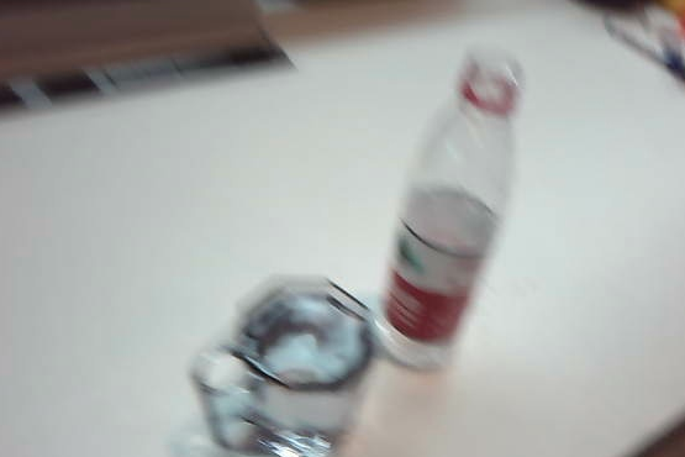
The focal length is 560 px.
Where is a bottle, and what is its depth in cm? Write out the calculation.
Position in the image: (459, 182)
Endpoints: (408, 194), (498, 224)
Span in pixels = sqrt((498 - 408)**2 + (224 - 194)**2) = 95 px
Real span ~ 6.0 cm
Depth = focal length * real span / span in pixels = 560 * 6.0 / 95 = 35.4 cm
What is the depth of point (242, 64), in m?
0.704
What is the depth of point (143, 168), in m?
0.549
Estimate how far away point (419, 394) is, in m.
0.423
